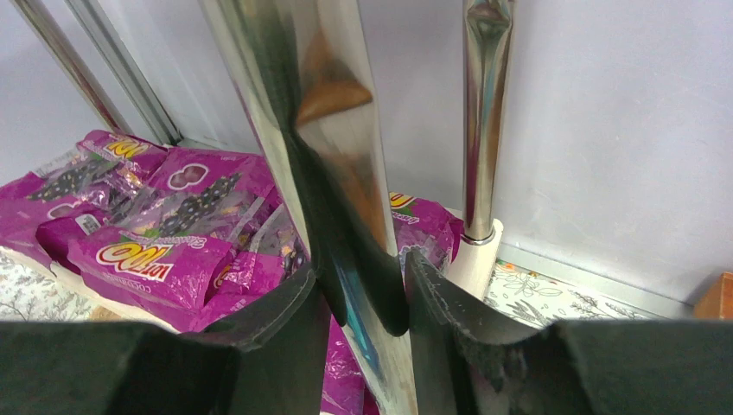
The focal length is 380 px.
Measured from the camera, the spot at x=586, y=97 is 25.5 cm away.
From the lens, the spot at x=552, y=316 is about 31.9 cm away.
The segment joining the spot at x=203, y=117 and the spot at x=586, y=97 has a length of 53.2 cm.
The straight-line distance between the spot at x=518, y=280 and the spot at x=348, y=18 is 33.0 cm.
